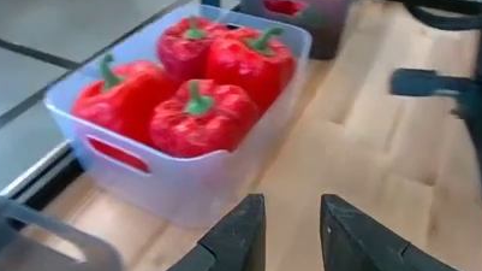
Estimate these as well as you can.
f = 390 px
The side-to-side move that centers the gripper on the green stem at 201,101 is 5 cm to the left.
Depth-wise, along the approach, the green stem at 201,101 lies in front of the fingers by 16 cm.
